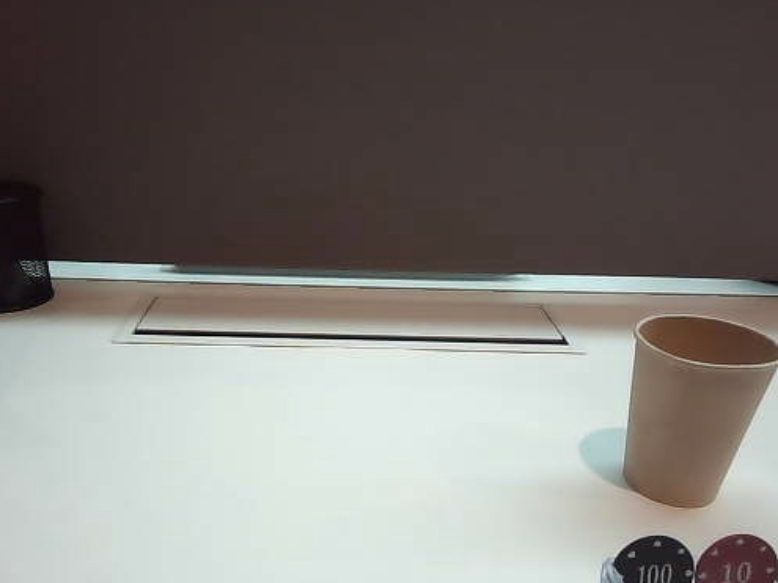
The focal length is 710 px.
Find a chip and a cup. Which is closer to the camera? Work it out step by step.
Chip: pixel (654, 564), depth ≈ 31.9 cm
Cup: pixel (703, 376), depth ≈ 36.2 cm
Depths: 31.9 < 36.2
Answer: chip
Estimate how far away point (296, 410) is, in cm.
48.7
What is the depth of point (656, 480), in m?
0.402
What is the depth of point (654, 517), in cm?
39.5
